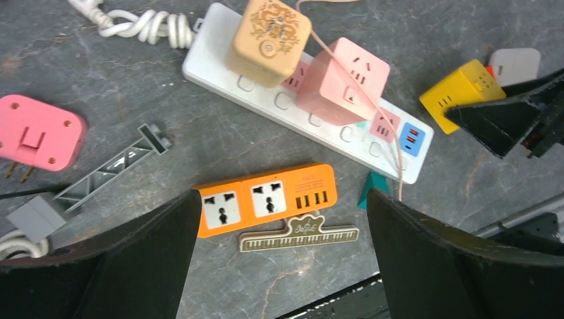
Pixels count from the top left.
Is the fingertip distance to the long white power strip seen at (351,139) shorter than 38 cm? Write 1 for yes and 0 for no. 1
What depth does the camera see the pink charger seen at (42,129) at, in cm? Tell me briefly. It's 25.1 cm away.
Left or right of the claw is the orange power strip seen at (249,201)? Tell me briefly. That's left.
I need the approach-axis distance from the fingertips to the tan plug cube. [cm] Tell me briefly. Roughly 14.9 cm ahead of the tips.
Must the jaws be moved left so they line up with the pink charger seen at (42,129)? Write 1 for yes and 0 for no. 1
How much do the fingers need to go left or right to get in line with the tan plug cube, in cm? Tell me briefly. Something like 0.8 cm to the left.
